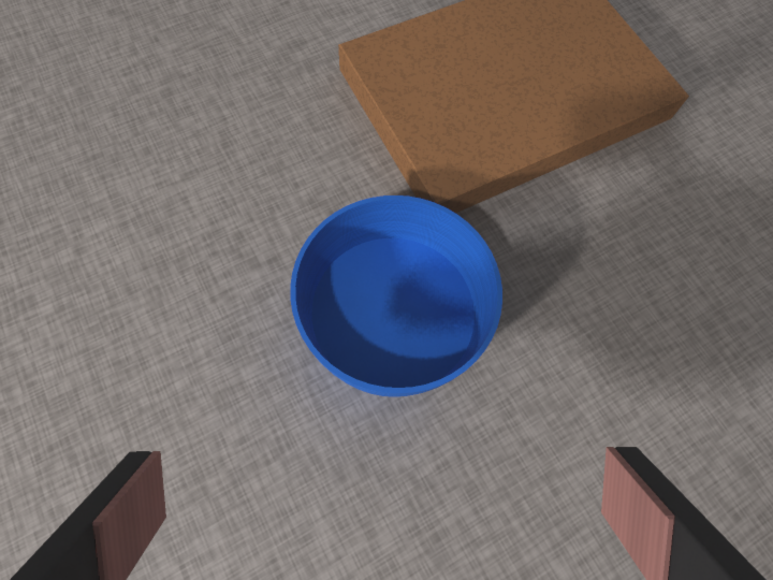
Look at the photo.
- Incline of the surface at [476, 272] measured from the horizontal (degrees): 81
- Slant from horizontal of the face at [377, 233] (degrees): 79
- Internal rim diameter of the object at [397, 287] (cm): 8.8
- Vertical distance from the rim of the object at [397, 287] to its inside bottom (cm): 3.1
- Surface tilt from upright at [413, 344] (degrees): 90
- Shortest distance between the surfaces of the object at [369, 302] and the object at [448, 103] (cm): 1.2
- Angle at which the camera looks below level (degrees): 68
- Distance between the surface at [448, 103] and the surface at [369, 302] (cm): 11.9
